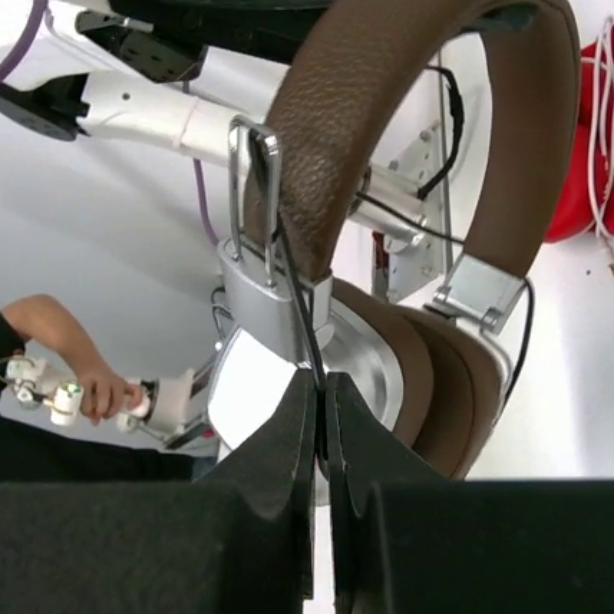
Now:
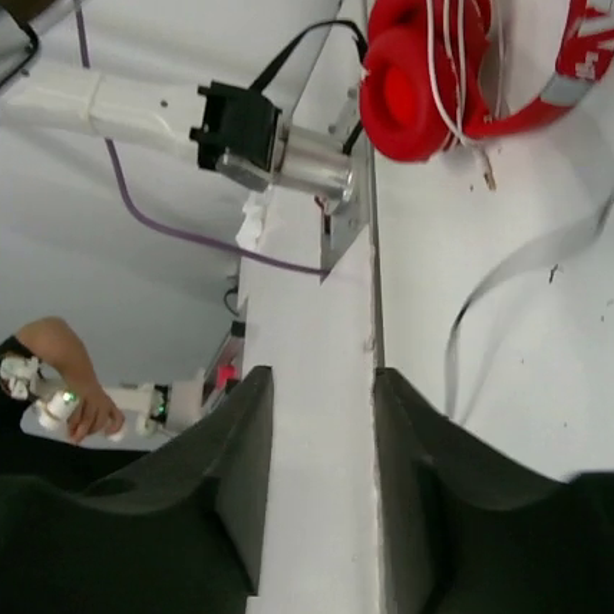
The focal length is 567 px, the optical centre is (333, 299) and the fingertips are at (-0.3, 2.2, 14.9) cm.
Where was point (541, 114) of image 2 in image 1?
out of view
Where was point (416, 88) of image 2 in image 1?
[571, 176]
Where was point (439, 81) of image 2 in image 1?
[594, 176]
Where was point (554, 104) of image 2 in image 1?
out of view
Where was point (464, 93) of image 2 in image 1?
[609, 190]
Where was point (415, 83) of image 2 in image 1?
[571, 171]
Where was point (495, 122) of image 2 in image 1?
out of view
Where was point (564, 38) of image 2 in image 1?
out of view
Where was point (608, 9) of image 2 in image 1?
out of view
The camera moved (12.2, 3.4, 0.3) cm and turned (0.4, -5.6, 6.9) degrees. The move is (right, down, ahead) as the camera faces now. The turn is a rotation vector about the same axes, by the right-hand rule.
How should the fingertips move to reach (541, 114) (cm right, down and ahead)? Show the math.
Match in image 1: out of view, so can't triangulate
Depth ≈ 29.3 cm
Right of the camera ≈ 10.9 cm
Down from the camera ≈ -9.7 cm
From the fingertips = (right, down, depth) − fingertips = (10.9, -9.7, 29.3) − (-0.3, 2.2, 14.9) = (11.2, -11.9, 14.4) cm
Is that point where the fingertips would close? no
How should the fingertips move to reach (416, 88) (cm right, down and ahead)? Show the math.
Match in image 1: (571, 176)
Lens distortion: small
Without the rotation = (571, 176) rotated by (-0.4, 5.6, -6.9) degrees = (621, 142)
Disparity in x = 621 − 416 = 205 px
Pixels from centre = 621 − 333 = 288 px
Depth = (focal length × move right − pixels from centre × move ahead) / disparity = (567 × 12.2 − 288 × 0.3) / 205 = (6917.4 − 86.4) / 205 = 6831 / 205 = 33.3 cm
Right of the camera = (x − centre x) × depth / focal length = (416 − 333) × 33.3 / 567 = 4.9 cm
Down from the camera = (y − centre y) × depth / focal length = (88 − 299) × 33.3 / 567 = -12.4 cm
From the fingertips = (right, down, depth) − fingertips = (4.9, -12.4, 33.3) − (-0.3, 2.2, 14.9) = (5.2, -14.6, 18.4) cm
Is that point where the fingertips would close? no
